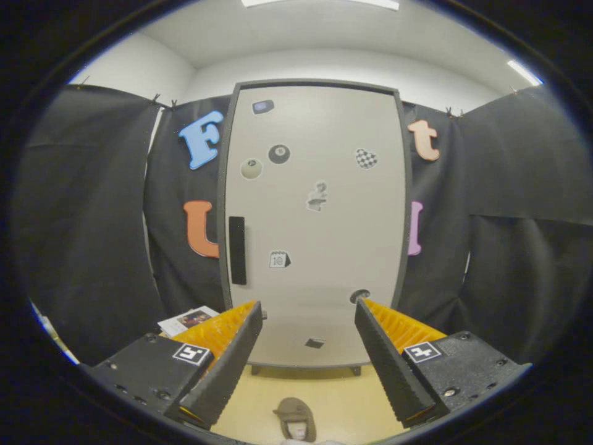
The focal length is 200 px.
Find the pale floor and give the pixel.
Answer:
(346, 395)

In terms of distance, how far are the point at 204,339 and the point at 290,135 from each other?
0.41 metres

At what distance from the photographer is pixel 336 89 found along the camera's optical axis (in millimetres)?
369

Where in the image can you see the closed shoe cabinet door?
(315,222)

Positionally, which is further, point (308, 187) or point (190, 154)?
point (190, 154)

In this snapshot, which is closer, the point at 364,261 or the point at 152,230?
the point at 364,261

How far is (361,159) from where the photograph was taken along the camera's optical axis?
374 mm

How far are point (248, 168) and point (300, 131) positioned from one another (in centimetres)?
13.9

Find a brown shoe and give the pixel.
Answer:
[295, 417]

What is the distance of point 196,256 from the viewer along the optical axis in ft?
2.94

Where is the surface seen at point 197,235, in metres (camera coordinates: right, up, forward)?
(-0.491, -0.071, 0.897)

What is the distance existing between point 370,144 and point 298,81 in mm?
268

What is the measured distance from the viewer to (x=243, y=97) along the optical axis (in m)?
0.38

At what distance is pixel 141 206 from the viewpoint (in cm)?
84.8

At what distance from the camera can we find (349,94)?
1.202 feet

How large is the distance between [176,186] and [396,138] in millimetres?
1022

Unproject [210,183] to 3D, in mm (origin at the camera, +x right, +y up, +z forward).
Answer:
(-428, 221, 914)

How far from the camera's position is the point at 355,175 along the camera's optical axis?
0.38 meters

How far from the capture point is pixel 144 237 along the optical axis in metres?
0.86

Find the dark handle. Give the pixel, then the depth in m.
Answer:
(236, 250), 0.383 m
